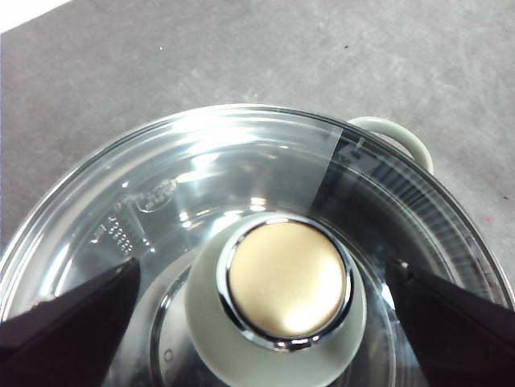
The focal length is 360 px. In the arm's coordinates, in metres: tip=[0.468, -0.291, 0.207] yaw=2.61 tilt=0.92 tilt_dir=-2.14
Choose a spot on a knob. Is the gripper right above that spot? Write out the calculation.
Knob: at (286, 282)
Going straight down, the gripper lands at: (263, 267)
Offset right in the image ≈ 0.007 m
Offset up in the image ≈ -0.008 m
Image right, in the arm's axes = (cos(yaw), sin(yaw)) = (cos(2.61), sin(2.61)) = (-0.862, 0.507)
Image up, in the arm's axes = (-sin(yaw), cos(yaw)) = (-0.507, -0.862)
Move = offset right · image right + offset up · image up = 0.007 · (-0.862, 0.507) + (-0.008) · (-0.507, -0.862) = (-0.002, 0.010) m
Target = tip + move = (0.468, -0.291) + (-0.002, 0.010) = (0.466, -0.281) m
Length of the move = √((-0.002)² + 0.010²) = 0.010 m
Lined up (within 0.02 m)? 0.010 < 0.02, so yes
